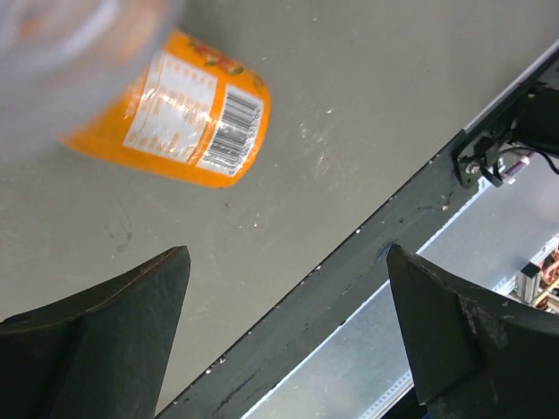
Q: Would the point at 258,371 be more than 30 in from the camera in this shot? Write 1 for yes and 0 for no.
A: 0
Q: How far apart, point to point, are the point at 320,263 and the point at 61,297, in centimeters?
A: ~22.0 cm
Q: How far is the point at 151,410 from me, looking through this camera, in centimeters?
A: ~10.8 cm
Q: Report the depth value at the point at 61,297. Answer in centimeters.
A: ~22.1 cm
